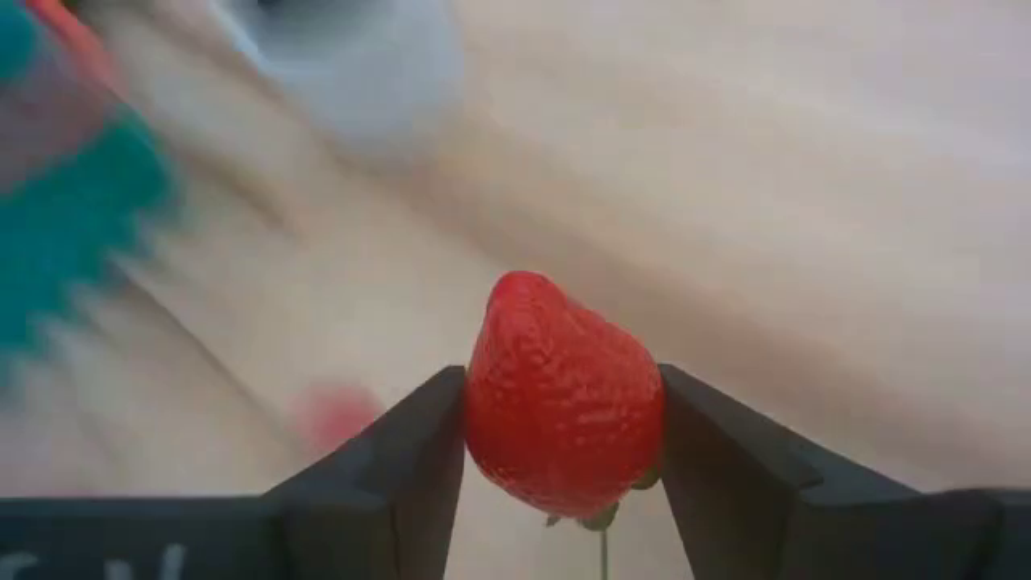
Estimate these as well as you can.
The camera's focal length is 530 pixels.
the red strawberry seen at (564, 392) span across:
1.5 inches
